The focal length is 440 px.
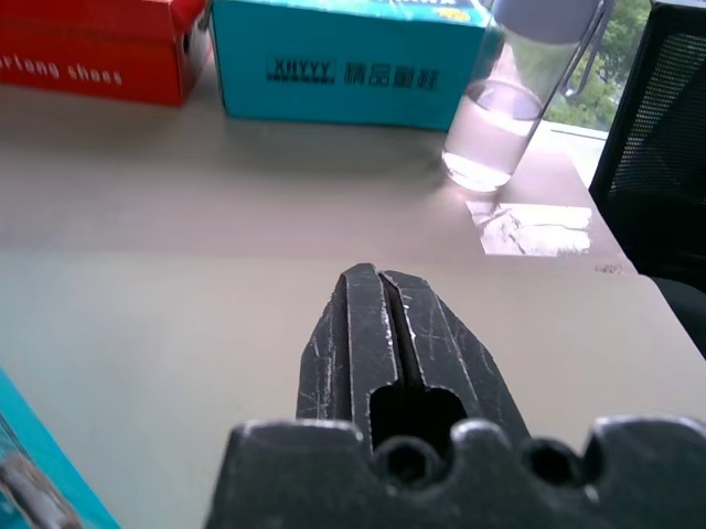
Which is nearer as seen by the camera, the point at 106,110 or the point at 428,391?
the point at 428,391

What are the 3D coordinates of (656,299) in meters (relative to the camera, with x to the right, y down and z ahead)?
(0.218, 0.025, 0.303)

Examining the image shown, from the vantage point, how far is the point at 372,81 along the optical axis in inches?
14.17

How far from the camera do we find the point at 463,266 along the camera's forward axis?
30.0 cm

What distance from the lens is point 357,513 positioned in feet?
0.161

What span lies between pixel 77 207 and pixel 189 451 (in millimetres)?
187

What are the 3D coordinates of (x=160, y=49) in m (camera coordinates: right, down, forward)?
(-0.145, -0.167, 0.336)

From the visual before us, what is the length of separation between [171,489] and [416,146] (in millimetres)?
331

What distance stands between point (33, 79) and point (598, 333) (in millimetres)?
465

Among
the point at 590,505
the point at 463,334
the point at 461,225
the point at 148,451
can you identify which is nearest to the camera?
the point at 590,505

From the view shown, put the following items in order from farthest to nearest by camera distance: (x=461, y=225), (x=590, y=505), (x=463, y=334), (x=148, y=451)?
(x=461, y=225)
(x=148, y=451)
(x=463, y=334)
(x=590, y=505)

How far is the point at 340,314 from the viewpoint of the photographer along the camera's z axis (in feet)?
0.247

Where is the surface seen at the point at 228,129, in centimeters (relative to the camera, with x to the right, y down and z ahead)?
(-10.2, -11.6, 37.5)

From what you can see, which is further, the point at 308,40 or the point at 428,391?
the point at 308,40

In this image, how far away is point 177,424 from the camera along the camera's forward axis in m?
0.196

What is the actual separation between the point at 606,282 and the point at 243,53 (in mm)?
318

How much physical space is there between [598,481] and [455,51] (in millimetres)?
362

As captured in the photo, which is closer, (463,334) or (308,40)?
(463,334)

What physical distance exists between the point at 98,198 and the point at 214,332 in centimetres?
14.1

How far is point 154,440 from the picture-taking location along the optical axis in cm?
19.0

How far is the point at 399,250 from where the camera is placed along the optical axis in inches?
11.90

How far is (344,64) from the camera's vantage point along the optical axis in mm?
349

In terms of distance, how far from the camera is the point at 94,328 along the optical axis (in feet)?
0.733
